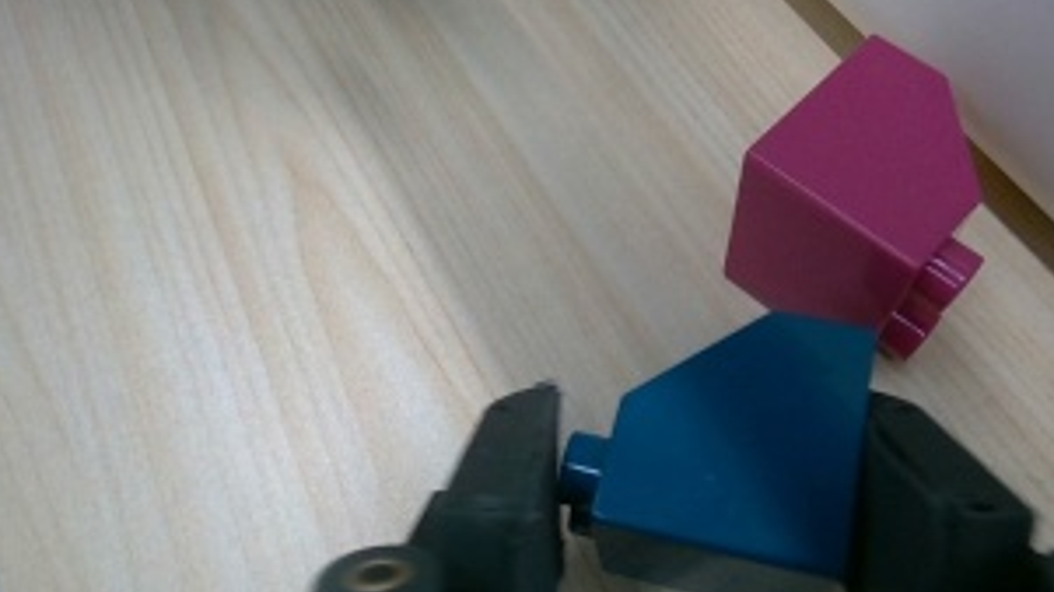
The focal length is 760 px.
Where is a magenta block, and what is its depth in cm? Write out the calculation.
Location: (859, 194)
Opposite edges: (772, 130), (969, 277)
Apparent size = √((969 - 772)² + (277 - 130)²) = 246 px
Real size ≈ 3.3 cm
Distance from the camera = focal length · real size / apparent size = 760 · 3.3 / 246 = 10.2 cm
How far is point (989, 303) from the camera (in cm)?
13.1
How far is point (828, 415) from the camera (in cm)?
7.6
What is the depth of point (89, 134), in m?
0.149
